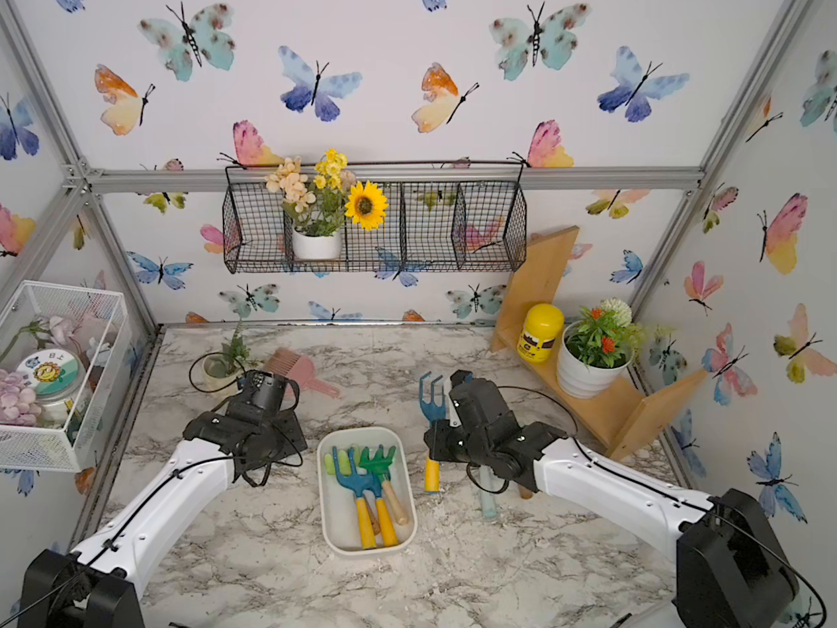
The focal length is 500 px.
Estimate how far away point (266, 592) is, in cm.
84.2
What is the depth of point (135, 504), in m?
0.490
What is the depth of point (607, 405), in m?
1.006
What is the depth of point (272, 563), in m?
0.875
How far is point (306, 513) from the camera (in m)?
0.931
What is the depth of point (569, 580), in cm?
85.7
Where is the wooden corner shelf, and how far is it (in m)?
(615, 417), 0.966 m
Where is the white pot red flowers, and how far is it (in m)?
(596, 347), 0.885 m
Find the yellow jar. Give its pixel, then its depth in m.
(544, 321), 0.995 m
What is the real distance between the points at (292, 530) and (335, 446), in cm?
17.3
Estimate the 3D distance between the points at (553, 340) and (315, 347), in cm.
53.2
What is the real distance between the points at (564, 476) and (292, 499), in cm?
54.0
